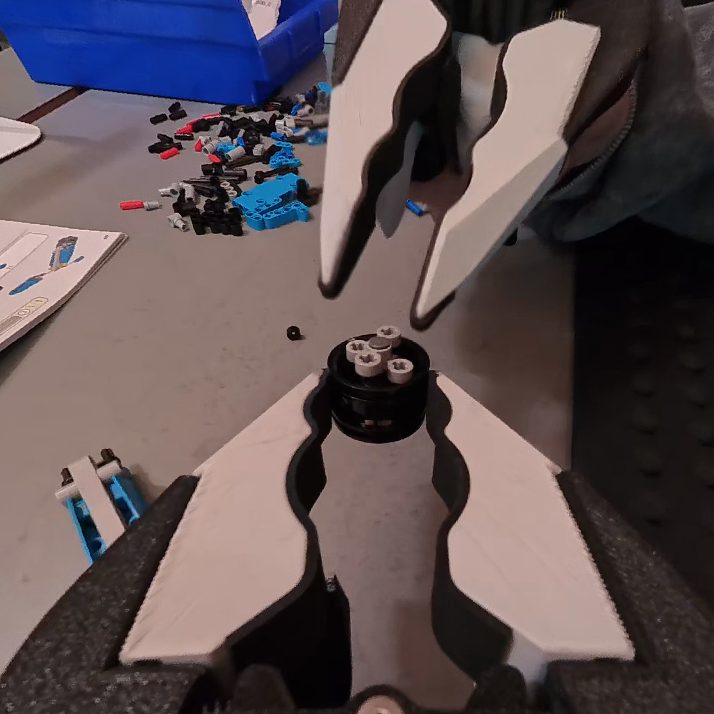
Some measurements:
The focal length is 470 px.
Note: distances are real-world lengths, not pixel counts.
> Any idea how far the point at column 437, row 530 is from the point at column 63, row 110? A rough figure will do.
55 cm
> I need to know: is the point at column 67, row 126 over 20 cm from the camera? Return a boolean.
true
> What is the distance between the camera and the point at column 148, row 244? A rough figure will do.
35 cm
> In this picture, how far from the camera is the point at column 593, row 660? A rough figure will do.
5 cm
